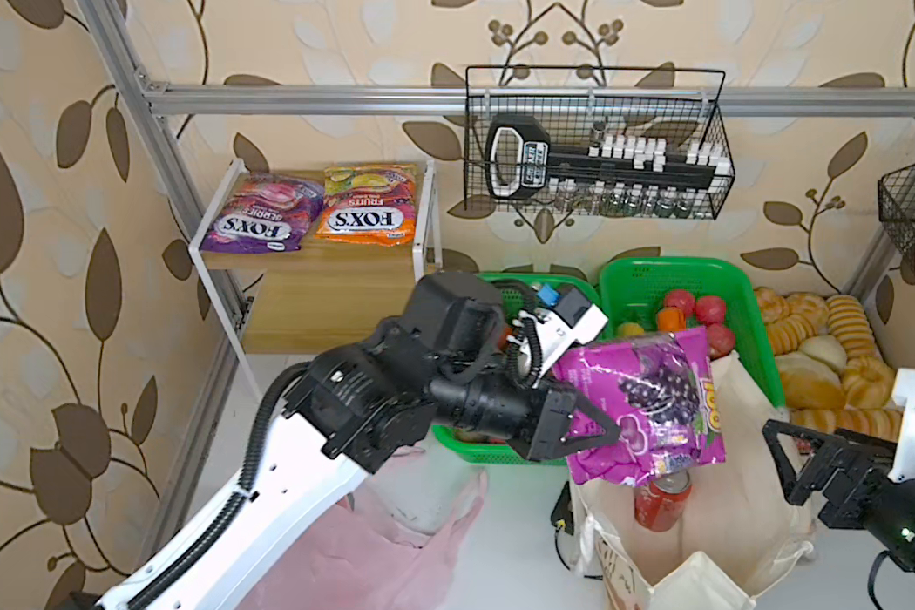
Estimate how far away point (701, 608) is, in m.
0.641
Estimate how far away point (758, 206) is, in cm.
109.1
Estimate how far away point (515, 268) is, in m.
1.184
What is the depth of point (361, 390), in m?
0.437
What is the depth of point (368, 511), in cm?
94.1
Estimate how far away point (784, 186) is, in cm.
105.7
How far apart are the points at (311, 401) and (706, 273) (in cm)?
89.7
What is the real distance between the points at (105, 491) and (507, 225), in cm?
73.9
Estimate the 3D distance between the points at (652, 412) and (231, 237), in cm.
58.5
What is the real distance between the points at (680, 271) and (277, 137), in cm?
71.5
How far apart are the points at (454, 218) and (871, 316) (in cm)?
78.4
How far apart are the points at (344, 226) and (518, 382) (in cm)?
42.5
